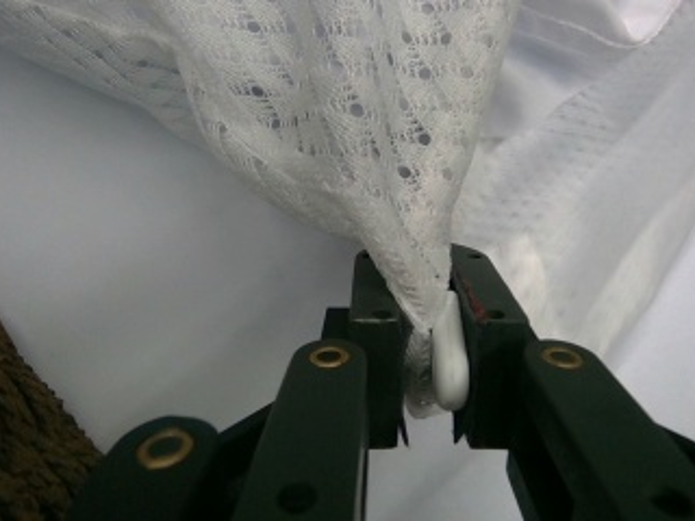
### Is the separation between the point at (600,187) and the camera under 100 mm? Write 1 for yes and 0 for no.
0

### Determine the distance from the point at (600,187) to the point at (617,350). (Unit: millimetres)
Approximately 58 mm

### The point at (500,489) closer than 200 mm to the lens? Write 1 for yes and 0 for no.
1

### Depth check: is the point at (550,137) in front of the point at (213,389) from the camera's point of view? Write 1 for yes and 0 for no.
0

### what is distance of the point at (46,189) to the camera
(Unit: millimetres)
Approximately 152 mm

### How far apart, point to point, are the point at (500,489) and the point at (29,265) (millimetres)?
Approximately 152 mm

